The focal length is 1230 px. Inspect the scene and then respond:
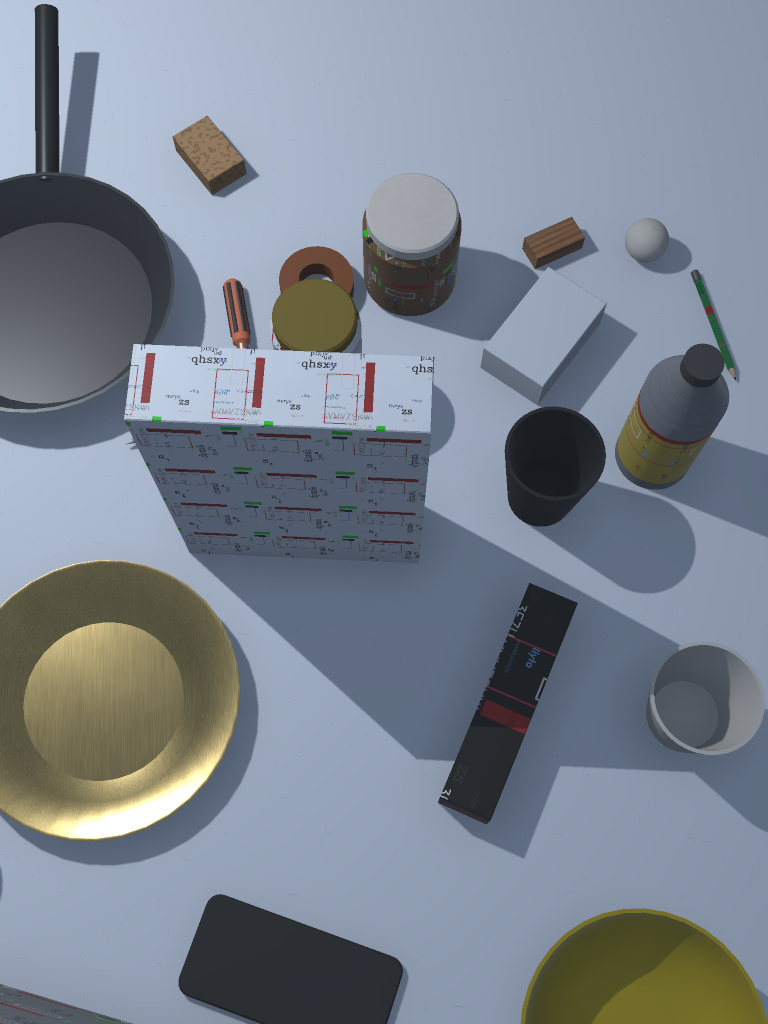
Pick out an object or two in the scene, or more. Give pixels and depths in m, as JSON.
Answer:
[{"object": "cup", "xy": [551, 463], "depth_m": 1.065}, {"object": "jar", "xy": [411, 244], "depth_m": 1.025}]

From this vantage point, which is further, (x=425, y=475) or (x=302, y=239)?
(x=302, y=239)

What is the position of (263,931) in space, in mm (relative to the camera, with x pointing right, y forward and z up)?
(-92, 944, -322)

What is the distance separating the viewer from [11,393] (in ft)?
3.60

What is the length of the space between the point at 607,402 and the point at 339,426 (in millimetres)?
395

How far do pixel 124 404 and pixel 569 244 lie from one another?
431 mm

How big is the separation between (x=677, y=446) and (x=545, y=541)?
14.5 cm

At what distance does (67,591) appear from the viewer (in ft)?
3.36

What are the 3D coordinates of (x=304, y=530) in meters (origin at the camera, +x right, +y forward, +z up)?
(-0.063, 0.979, -0.015)

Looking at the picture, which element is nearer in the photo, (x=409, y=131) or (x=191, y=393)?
(x=191, y=393)

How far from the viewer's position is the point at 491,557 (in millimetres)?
1052

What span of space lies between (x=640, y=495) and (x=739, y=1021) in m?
0.42

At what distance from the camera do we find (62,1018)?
2.779 feet

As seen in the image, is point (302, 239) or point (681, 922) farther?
point (302, 239)

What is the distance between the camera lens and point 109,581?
1027 mm

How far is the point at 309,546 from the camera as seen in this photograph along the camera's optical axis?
1018 mm

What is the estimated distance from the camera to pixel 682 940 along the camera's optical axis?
921 millimetres

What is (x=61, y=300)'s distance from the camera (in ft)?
3.70
